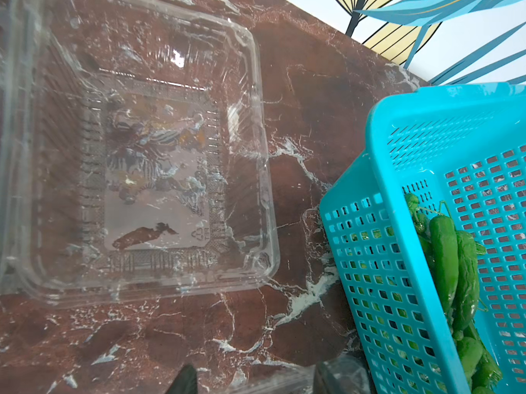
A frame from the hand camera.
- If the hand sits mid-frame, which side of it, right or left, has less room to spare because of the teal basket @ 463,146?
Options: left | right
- right
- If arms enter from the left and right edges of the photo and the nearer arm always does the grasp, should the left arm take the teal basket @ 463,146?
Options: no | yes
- no
